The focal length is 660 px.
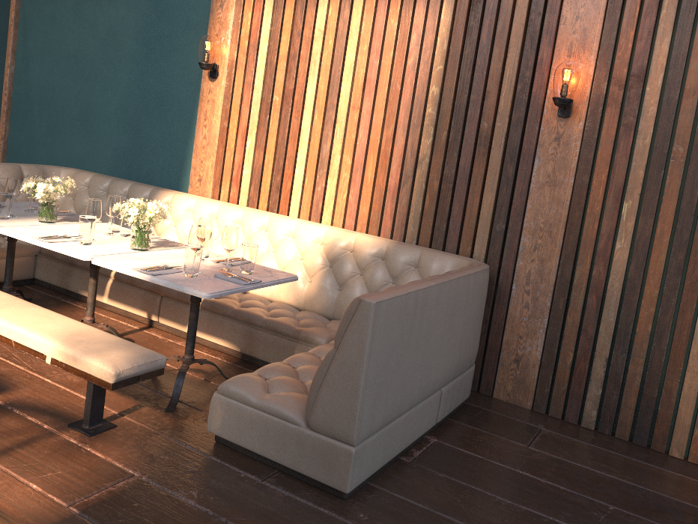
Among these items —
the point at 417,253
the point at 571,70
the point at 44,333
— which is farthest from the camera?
the point at 417,253

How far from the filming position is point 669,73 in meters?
3.57

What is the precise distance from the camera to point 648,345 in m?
3.83

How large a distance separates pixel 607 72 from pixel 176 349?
10.2 ft

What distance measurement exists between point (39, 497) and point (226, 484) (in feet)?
2.30

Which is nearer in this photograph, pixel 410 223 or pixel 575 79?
pixel 575 79

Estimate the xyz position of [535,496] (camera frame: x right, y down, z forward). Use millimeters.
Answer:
(851, 1063, 3097)

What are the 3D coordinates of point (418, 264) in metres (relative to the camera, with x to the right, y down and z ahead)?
(0.44, 0.01, 4.22)

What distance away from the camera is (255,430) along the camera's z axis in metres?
2.98

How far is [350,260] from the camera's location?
4410 mm

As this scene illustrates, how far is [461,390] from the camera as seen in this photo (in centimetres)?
388

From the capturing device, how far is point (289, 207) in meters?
4.93

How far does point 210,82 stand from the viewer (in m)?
5.20

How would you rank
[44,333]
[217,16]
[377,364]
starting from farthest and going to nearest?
[217,16] → [44,333] → [377,364]

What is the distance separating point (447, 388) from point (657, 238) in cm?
144

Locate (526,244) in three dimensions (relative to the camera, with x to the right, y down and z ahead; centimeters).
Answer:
(109, -11, 407)

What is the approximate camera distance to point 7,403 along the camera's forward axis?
3.22m

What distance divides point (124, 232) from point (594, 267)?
291cm

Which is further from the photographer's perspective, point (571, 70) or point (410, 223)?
point (410, 223)

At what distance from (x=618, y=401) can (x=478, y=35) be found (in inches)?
93.6

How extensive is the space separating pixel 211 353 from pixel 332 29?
2370mm

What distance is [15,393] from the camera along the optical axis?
3330mm

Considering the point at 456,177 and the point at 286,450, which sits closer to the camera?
the point at 286,450
